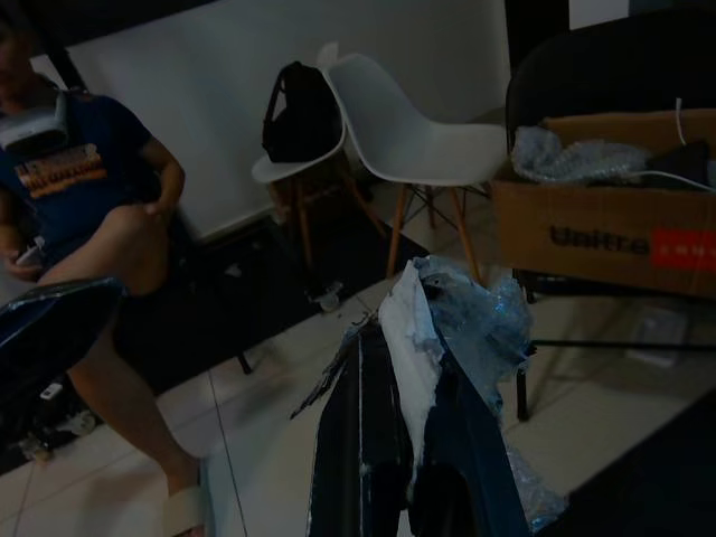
[request] Can you estimate how far point 646,186 is from point 128,234 in inches?
[reply] 34.6 in
[request] Taking depth into account, what's the distance between point 497,403 and point 119,380 in inches?
[reply] 39.0 in
[request] Looking at this photo, is point 549,273 or point 497,403 farther from where the picture was taken?
[reply] point 549,273
[request] Depth check: is point 119,380 in front of point 646,186 from the camera's point of view?
[reply] nope
[request] camera to point 128,234 distance pls
I need it in inches.
[reply] 34.3 in
